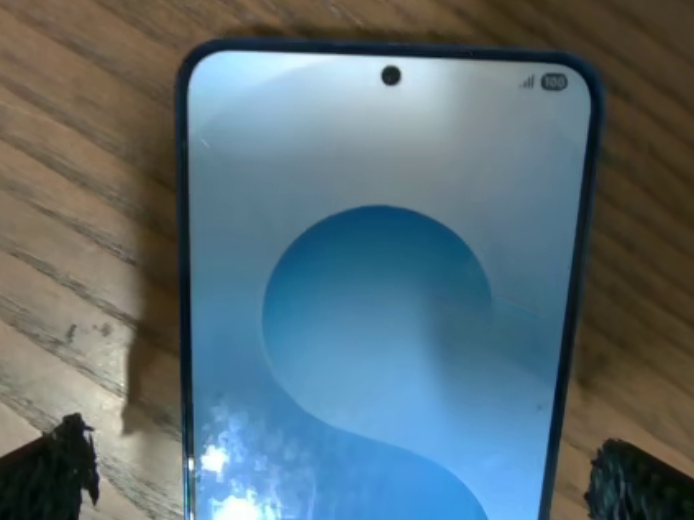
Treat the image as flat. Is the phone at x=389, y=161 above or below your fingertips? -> Above.
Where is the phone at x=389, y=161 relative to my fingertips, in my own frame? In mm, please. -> Right: 10 millimetres / up: 49 millimetres / forward: 27 millimetres.
